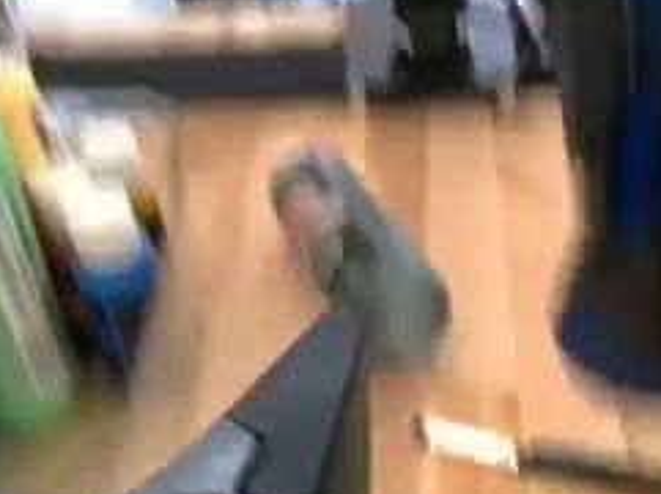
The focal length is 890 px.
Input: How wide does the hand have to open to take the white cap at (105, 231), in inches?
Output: 1.1
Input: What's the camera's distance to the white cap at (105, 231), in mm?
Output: 360
